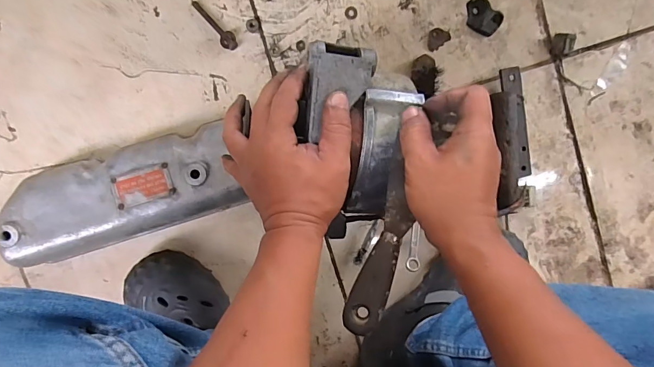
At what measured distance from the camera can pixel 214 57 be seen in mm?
535

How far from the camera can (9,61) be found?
482 mm

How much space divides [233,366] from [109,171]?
0.34 m

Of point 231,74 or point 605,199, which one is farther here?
point 605,199

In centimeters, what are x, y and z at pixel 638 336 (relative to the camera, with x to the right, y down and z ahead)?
(25.0, 12.4, 33.1)

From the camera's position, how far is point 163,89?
52.1cm

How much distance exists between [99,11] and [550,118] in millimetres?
648

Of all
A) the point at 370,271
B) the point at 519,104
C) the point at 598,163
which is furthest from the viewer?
the point at 598,163

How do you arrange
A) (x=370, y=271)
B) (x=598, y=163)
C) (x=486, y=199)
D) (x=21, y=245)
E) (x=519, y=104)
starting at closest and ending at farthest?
(x=486, y=199) < (x=370, y=271) < (x=21, y=245) < (x=519, y=104) < (x=598, y=163)

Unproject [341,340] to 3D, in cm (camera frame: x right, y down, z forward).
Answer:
(2.0, 23.6, 58.0)

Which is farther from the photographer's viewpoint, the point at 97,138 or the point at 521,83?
the point at 521,83

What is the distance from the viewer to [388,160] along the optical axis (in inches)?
13.89

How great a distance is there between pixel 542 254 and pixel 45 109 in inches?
29.03

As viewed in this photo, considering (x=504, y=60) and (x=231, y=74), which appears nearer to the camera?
(x=231, y=74)

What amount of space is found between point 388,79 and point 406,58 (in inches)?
9.09

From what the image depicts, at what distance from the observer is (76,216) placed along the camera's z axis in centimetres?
43.3

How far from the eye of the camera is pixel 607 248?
649mm

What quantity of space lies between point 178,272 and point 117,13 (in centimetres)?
34.2

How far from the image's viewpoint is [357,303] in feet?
1.07

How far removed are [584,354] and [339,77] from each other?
0.808 feet

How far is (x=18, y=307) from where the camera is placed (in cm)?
17.6

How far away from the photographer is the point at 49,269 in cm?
51.4

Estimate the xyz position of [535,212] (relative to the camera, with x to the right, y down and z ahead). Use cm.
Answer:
(31.6, 4.6, 62.7)
